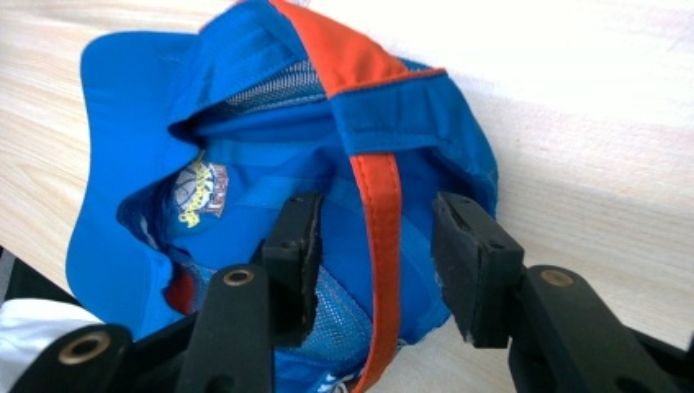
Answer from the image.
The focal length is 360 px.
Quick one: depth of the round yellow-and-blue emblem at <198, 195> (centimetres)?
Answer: Roughly 21.1 cm from the viewpoint.
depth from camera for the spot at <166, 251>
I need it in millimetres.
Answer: I'd estimate 210 mm.
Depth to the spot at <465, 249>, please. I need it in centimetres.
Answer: Around 8.1 cm.
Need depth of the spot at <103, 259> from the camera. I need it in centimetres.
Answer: Its depth is about 22.0 cm.
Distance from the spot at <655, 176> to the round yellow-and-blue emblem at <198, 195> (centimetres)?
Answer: That's roughly 21.6 cm.
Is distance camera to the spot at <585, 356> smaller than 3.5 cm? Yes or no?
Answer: No
